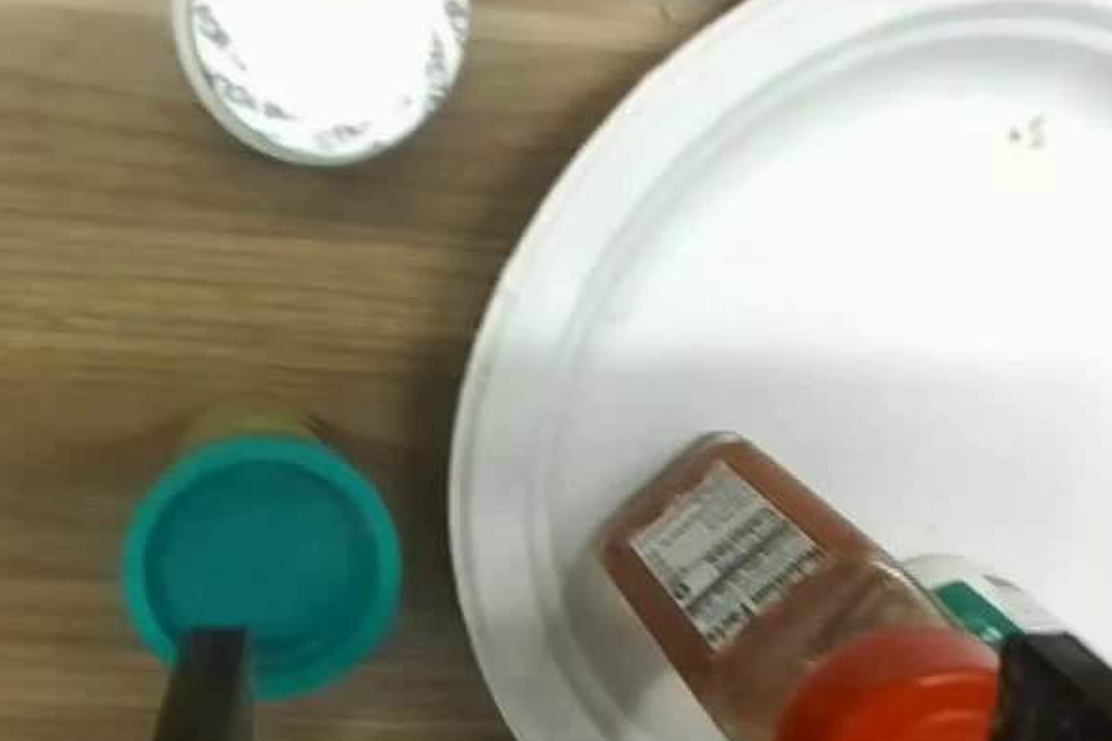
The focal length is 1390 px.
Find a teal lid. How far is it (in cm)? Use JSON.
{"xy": [260, 548], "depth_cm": 25.4}
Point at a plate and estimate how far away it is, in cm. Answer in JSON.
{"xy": [976, 239], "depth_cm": 30.0}
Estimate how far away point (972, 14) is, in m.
0.273
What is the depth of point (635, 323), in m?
0.297
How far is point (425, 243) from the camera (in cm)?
29.0
